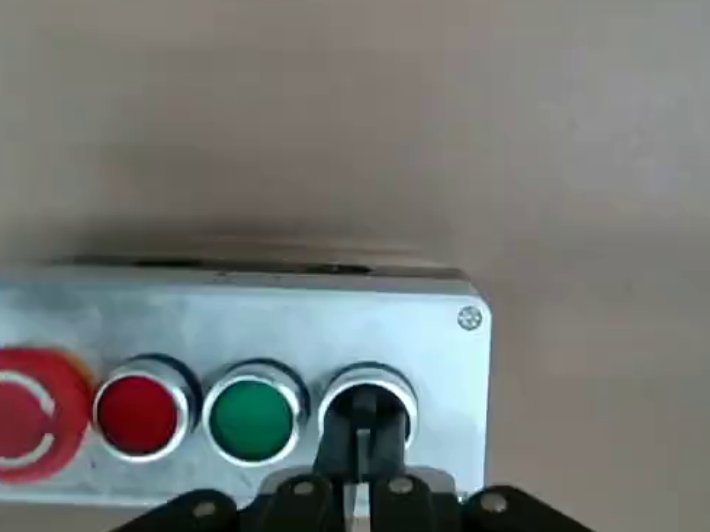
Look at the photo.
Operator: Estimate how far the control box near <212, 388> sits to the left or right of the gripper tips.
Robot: left: 4.4 cm
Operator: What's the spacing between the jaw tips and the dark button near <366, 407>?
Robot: 0.9 cm
